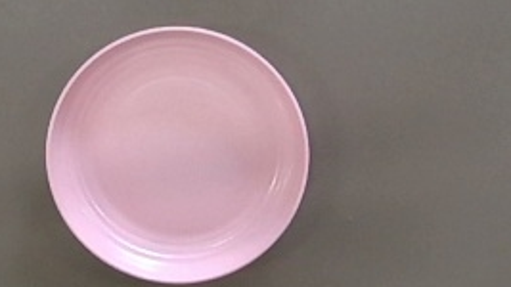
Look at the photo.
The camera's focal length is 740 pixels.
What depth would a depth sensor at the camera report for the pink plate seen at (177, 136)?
22.7 inches
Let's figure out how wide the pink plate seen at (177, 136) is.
7.8 inches
